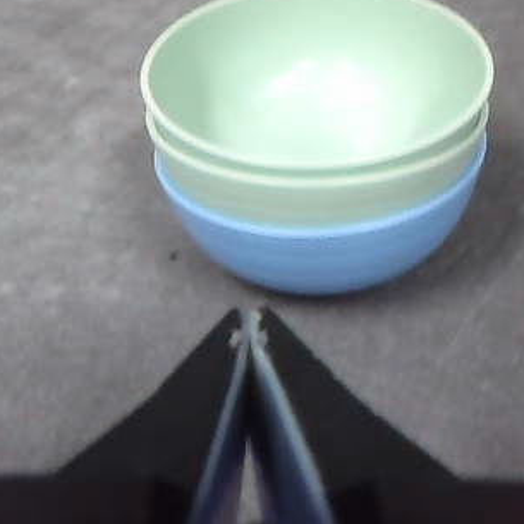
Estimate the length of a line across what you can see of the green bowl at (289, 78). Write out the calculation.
Actual span: about 12.6 cm
Edges: (141, 85), (491, 69)
Span in pixels = sqrt((491 - 141)^2 + (85 - 69)^2) = 350 px
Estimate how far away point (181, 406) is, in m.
0.09
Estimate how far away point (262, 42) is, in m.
0.35
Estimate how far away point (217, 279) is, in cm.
33.5
